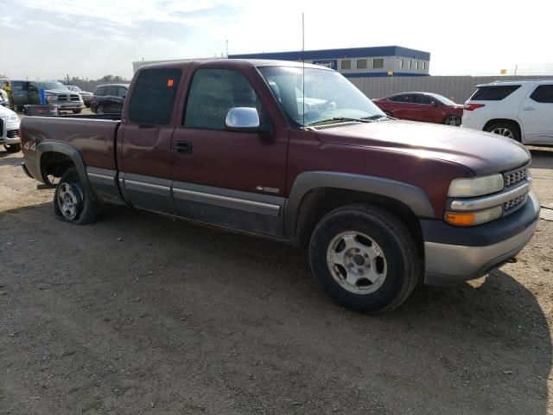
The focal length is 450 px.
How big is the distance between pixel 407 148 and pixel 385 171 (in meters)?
0.23

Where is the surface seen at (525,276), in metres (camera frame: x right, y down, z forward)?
(2.21, 0.61, 4.00)

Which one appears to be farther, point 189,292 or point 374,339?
point 189,292

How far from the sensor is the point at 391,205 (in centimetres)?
323

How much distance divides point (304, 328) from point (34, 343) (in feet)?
6.09

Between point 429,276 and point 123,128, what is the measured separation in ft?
11.0

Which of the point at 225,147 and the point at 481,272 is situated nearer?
the point at 481,272

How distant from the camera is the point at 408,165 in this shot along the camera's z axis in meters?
2.96

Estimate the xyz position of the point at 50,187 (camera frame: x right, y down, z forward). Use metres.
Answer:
(-3.01, -0.27, 6.00)

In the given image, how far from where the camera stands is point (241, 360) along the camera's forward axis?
2.87 metres

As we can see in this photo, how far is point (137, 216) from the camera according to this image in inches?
235

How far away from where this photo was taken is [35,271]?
425cm

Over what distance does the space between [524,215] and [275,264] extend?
7.17ft

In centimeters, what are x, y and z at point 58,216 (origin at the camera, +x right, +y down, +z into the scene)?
(-283, 12, 585)

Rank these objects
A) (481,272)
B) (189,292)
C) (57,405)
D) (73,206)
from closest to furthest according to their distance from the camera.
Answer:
(57,405), (481,272), (189,292), (73,206)

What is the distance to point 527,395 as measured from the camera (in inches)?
99.3

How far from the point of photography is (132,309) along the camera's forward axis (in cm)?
354

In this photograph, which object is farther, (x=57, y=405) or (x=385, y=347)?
(x=385, y=347)

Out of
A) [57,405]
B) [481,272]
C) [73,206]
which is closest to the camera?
[57,405]

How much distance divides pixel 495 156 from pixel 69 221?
16.1ft

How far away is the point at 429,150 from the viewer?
3027 mm

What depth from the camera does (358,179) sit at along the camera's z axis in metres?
3.14

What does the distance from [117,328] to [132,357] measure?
1.41 ft
